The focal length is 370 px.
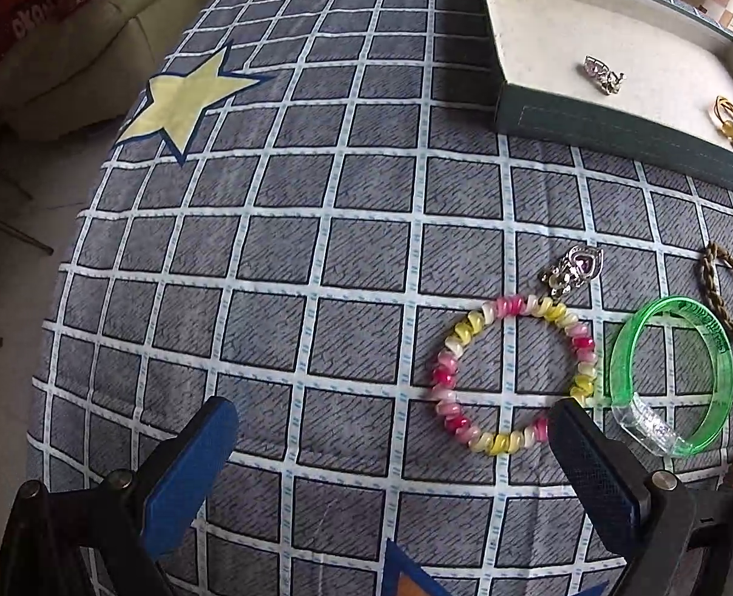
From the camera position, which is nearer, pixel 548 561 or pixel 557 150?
pixel 548 561

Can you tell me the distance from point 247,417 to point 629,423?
6.51 inches

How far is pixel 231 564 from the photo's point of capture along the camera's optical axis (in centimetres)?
13.0

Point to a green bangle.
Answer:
[670,374]

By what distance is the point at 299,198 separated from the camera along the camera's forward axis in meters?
0.179

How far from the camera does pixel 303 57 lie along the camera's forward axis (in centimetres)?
21.6

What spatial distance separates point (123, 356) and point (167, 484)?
13.0 centimetres

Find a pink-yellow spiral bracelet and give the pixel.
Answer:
(510, 372)

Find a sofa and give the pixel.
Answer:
(104, 40)

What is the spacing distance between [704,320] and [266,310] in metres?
0.211

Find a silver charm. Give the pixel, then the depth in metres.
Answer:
(601, 75), 0.175 metres

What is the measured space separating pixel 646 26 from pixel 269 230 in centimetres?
37.6

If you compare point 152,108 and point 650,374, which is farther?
point 152,108

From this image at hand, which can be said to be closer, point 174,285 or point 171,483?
point 171,483

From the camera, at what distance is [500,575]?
11.7cm

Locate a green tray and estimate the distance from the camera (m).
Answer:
(656, 138), 0.141 m

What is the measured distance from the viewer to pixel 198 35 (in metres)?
0.251

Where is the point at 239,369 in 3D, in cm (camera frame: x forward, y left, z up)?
(15.7, 5.6, -3.2)

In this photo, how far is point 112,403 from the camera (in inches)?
6.28

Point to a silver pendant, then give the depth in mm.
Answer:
(573, 269), 148 mm

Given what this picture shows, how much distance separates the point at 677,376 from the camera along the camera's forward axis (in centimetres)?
12.9

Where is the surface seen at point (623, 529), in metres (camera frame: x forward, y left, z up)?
(0.055, -0.054, -0.051)

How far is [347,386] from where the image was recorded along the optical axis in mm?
149
